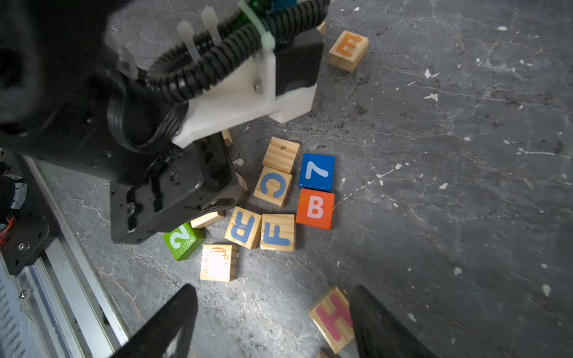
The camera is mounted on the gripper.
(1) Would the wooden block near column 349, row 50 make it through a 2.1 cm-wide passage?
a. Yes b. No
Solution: b
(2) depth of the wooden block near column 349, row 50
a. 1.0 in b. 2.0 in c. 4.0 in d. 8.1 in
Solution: d
